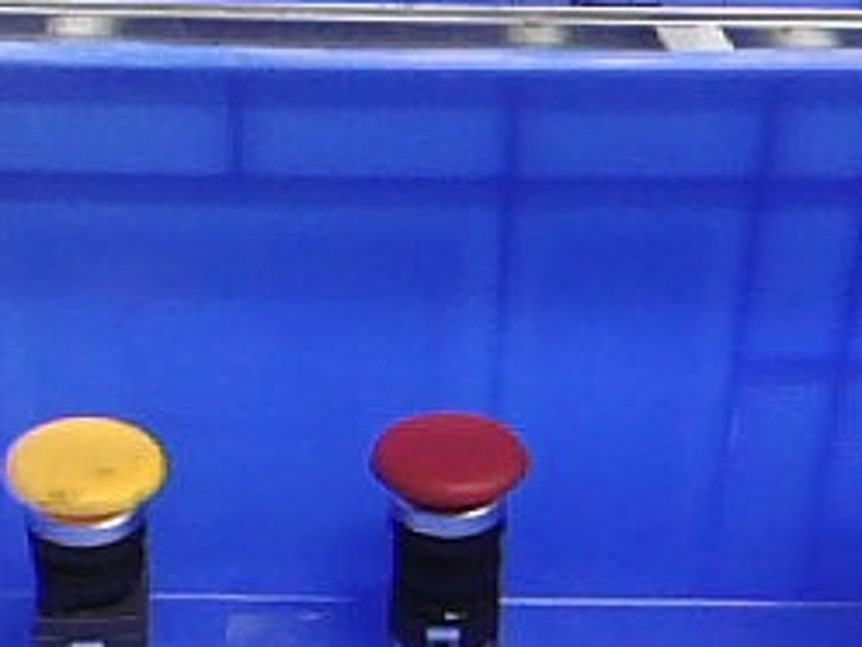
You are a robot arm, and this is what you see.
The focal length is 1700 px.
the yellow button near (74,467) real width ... 37 millimeters
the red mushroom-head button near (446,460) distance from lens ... 407 millimeters
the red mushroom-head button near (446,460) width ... 37 millimeters
